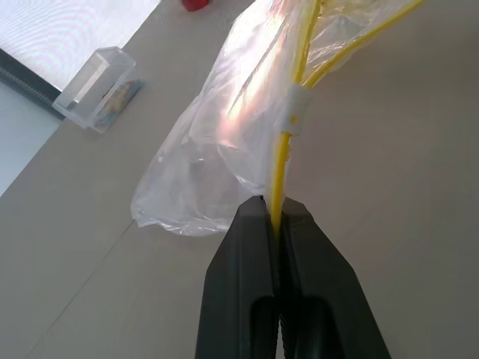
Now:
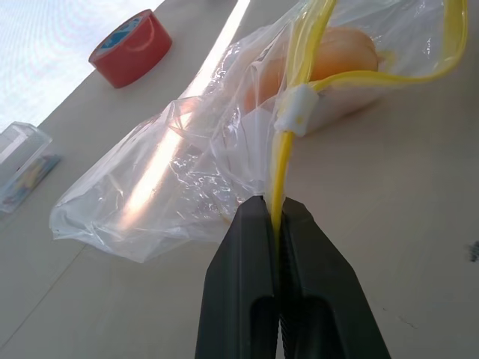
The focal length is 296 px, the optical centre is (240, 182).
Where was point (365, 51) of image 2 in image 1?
out of view
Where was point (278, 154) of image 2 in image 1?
moved
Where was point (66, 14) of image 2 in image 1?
out of view
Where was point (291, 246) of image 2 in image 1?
on the gripper
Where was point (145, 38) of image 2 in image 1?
out of view
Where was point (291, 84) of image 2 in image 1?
moved
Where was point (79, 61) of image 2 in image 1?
out of view
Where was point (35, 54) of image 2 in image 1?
out of view
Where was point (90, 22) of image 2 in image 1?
out of view
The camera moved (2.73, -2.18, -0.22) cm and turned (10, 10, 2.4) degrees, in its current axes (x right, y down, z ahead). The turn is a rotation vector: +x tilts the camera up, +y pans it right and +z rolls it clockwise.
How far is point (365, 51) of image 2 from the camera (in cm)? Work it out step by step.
Match in image 1: out of view, so can't triangulate
Depth by eye: about 16.9 cm
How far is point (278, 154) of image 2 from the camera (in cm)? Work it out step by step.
Match in image 1: it moved, so can't triangulate
Depth by eye: about 7.8 cm
